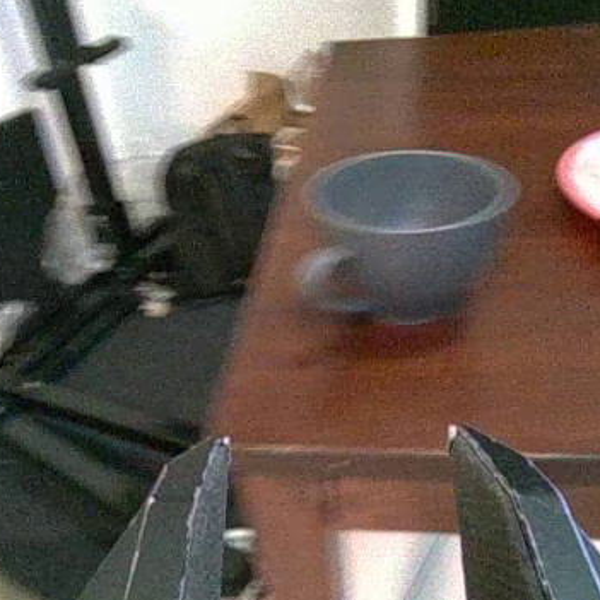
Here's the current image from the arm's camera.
> If only the left half of the picture were kept, would the grey-blue cup be cropped out?
Yes
> Does the grey-blue cup appear somewhere other than left of the photo's centre?
Yes
